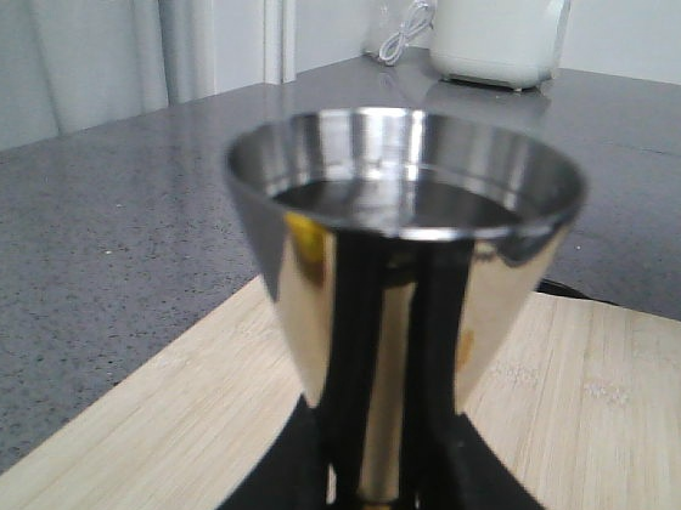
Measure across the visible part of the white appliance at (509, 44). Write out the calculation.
True span ≈ 20.6 cm
Edge pixels: (432, 44), (561, 44)
Span in pixels = 561 - 432 = 129 px
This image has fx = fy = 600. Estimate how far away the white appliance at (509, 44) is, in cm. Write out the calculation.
Depth = focal length * true span / span in pixels = 600 * 20.6 / 129 = 95.8 cm
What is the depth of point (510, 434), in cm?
23.7
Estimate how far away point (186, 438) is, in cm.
22.1
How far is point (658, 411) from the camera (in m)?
0.258
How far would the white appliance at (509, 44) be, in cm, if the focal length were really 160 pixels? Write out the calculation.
Depth = focal length * true span / span in pixels = 160 * 20.6 / 129 = 25.6 cm
